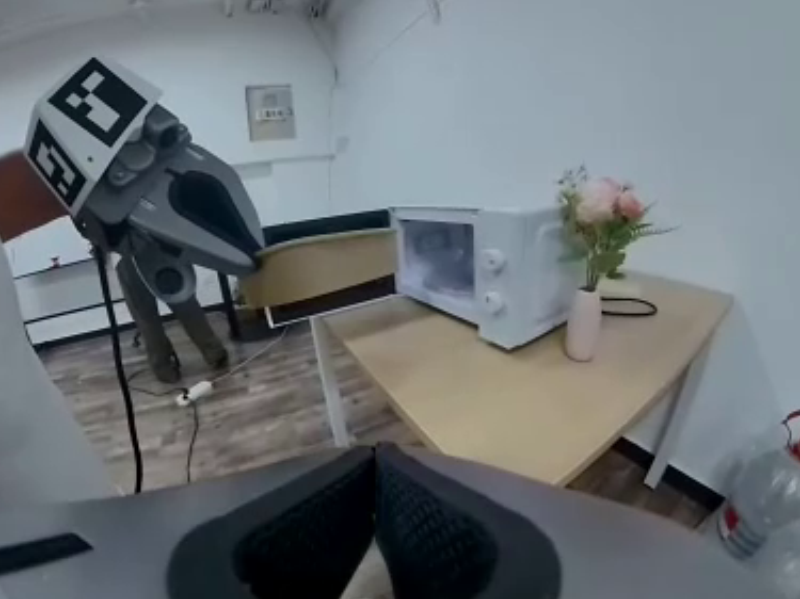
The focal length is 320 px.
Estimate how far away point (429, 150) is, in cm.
186.0
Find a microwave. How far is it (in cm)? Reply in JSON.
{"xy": [500, 271], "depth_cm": 51.7}
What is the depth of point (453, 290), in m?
0.787
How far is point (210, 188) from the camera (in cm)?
24.1
